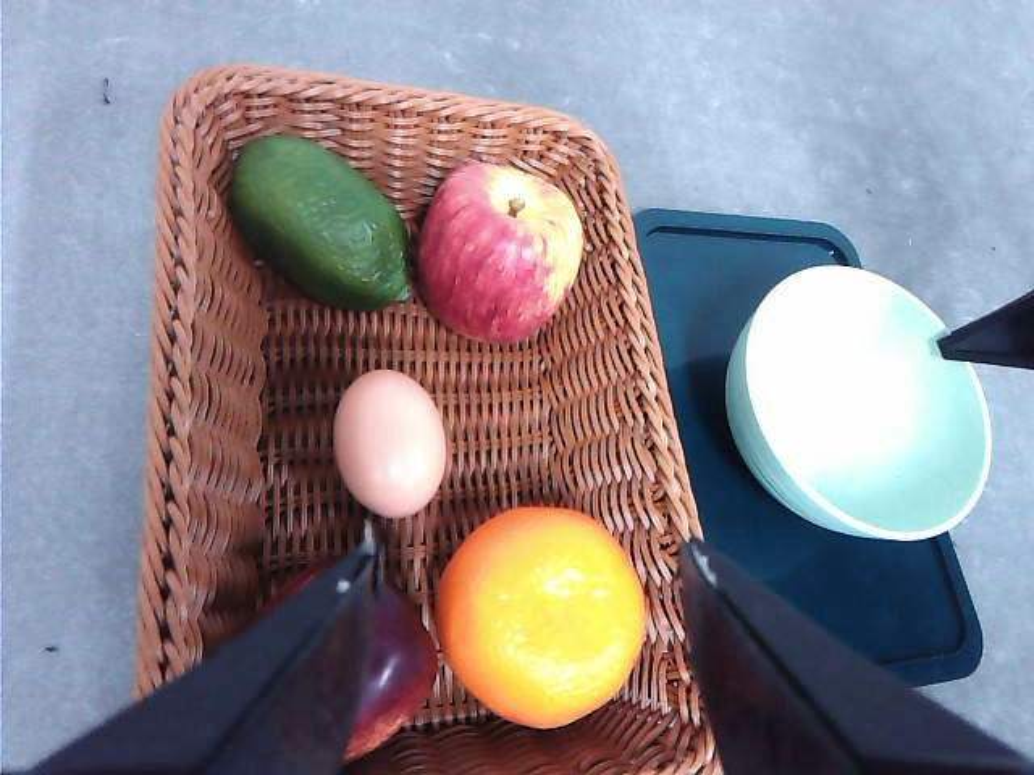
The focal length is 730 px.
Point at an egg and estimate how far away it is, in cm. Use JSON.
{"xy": [390, 431], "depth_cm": 28.1}
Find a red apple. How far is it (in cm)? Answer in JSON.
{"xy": [501, 238], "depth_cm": 29.3}
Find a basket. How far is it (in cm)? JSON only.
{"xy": [558, 418], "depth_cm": 35.0}
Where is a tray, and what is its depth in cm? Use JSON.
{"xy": [892, 598], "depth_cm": 38.7}
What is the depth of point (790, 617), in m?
0.098
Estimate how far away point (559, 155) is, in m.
0.359
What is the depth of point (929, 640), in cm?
38.3
